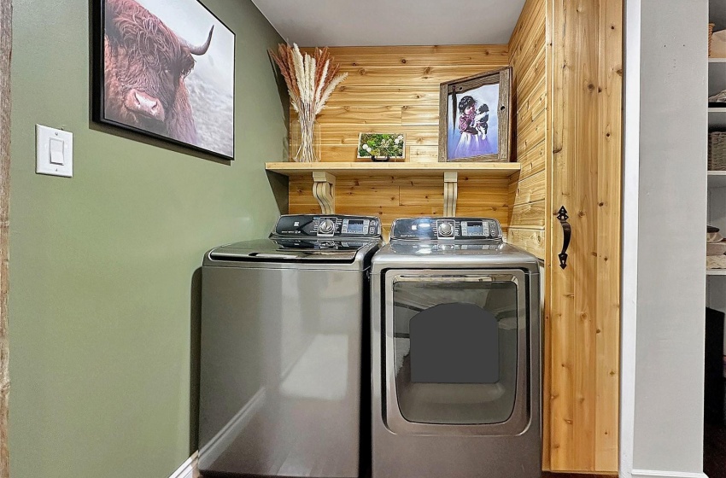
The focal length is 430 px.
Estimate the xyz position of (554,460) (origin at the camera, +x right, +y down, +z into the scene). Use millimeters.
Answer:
(795, 919, 1785)

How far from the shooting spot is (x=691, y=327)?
1575mm

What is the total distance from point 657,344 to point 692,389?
0.69 feet

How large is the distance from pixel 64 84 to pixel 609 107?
1.86 meters

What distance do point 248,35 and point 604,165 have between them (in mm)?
1759

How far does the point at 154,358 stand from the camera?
1501mm

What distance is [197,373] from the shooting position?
5.91 ft

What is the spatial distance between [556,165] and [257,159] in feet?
4.81

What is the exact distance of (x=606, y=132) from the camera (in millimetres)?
1714

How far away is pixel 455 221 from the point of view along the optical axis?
2.30 meters

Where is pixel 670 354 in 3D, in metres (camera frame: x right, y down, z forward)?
(1.14, 0.43, 1.59)

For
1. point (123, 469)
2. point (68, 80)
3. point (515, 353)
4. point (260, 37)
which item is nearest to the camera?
point (68, 80)

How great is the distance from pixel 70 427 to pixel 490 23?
2562 millimetres

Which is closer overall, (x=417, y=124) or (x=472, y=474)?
(x=472, y=474)

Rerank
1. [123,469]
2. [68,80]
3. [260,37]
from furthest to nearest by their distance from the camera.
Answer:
[260,37] → [123,469] → [68,80]

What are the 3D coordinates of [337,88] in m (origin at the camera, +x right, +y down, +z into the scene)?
(-0.16, -0.95, 2.71)

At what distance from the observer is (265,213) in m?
2.41

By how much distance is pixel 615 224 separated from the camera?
1726mm

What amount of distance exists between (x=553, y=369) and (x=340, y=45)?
217cm

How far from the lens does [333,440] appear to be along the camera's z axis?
169 cm

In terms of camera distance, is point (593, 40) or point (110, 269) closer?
point (110, 269)

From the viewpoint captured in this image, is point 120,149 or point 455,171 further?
point 455,171

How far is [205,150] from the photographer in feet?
5.77
